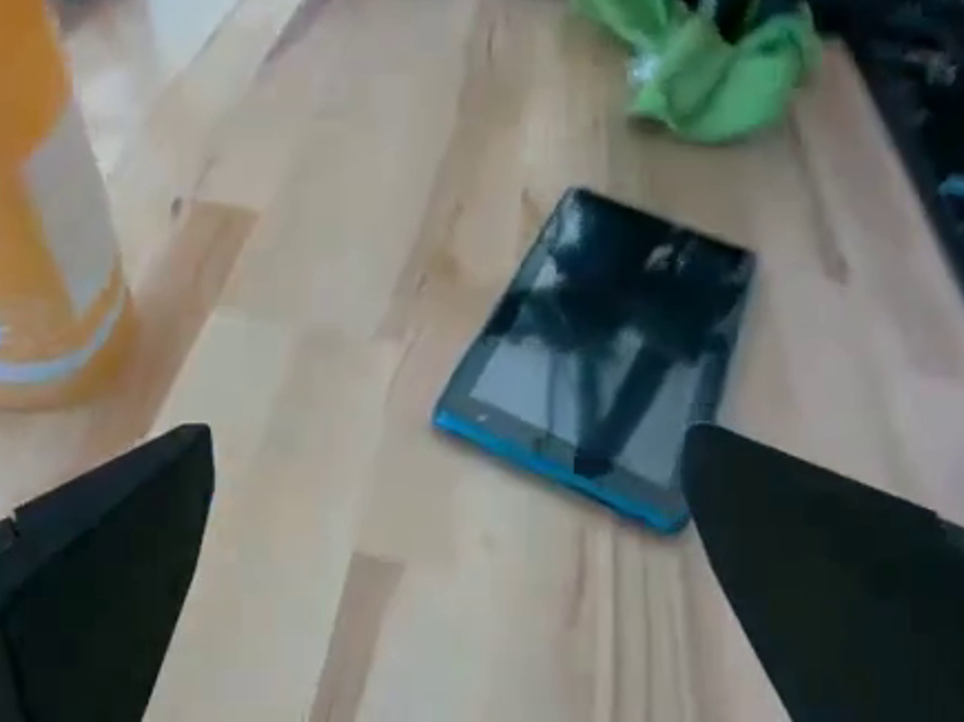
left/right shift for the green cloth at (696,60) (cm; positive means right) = 18.5
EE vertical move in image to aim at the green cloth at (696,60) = up
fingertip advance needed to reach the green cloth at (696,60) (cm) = 38.4
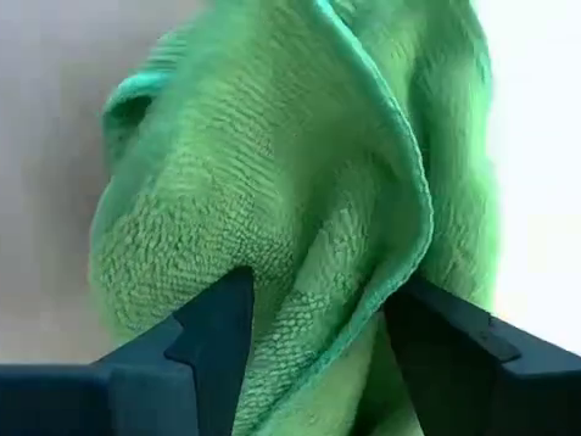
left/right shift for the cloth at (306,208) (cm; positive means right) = -0.7
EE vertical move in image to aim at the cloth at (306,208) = up
